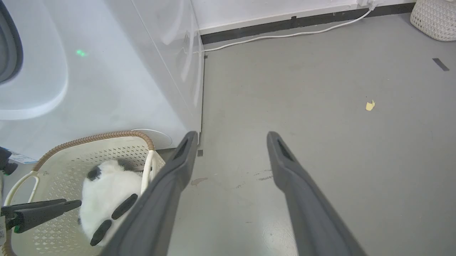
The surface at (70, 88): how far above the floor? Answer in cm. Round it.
Approx. 28cm.
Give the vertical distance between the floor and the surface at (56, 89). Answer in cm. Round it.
Approx. 28cm.
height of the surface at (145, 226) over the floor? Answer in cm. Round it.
Approx. 39cm.
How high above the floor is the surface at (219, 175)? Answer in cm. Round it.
Approx. 0cm.
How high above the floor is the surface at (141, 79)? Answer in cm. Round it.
Approx. 28cm.
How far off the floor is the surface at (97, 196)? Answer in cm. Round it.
Approx. 13cm.
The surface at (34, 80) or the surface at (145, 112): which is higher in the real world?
The surface at (34, 80).
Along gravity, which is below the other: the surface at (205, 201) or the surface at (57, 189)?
The surface at (205, 201).
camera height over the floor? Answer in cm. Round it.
Approx. 44cm.
